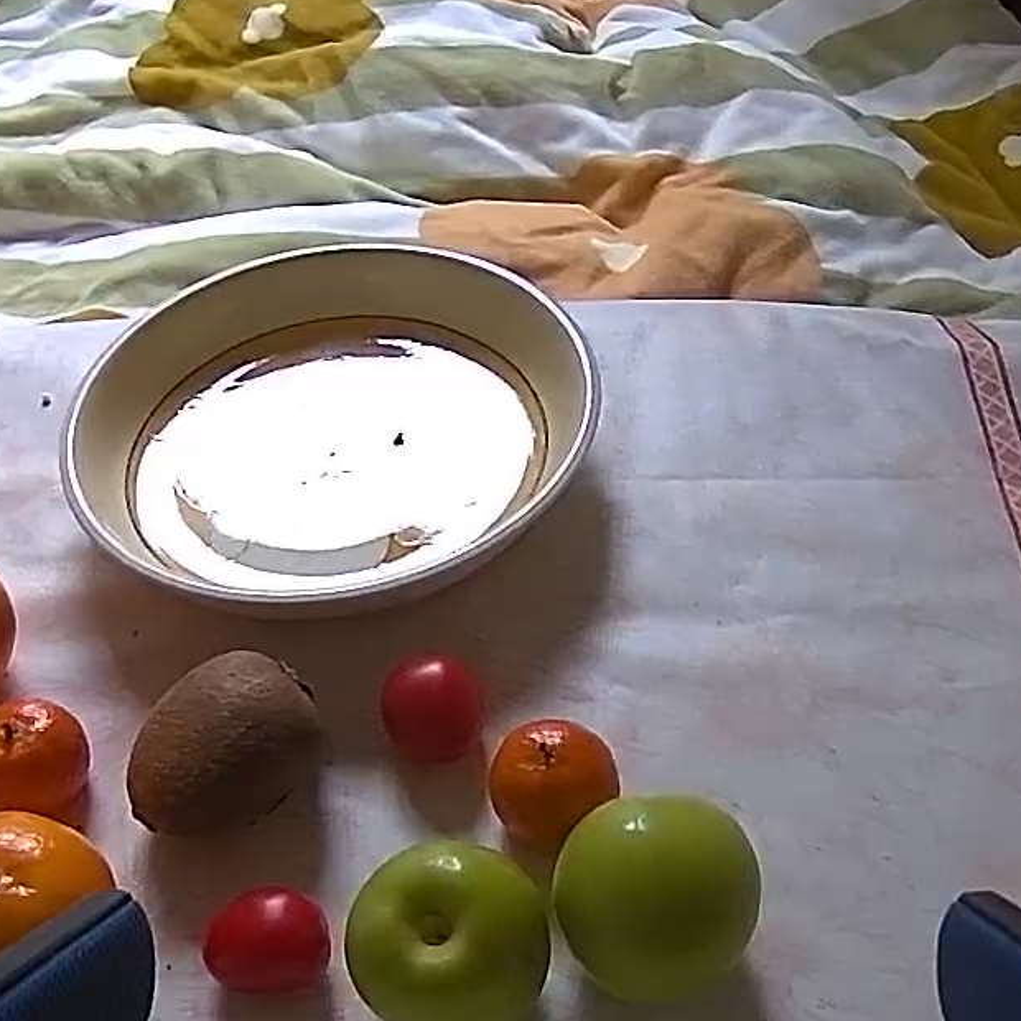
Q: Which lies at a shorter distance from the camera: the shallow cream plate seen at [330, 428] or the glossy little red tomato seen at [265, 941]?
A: glossy little red tomato
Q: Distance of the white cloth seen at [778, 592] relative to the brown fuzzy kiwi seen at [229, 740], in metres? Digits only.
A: 0.195
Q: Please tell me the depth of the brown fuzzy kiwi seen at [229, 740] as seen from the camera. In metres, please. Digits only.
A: 0.341
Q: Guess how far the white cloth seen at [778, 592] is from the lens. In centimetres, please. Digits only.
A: 42.3
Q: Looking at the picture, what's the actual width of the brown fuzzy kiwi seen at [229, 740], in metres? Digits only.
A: 0.063
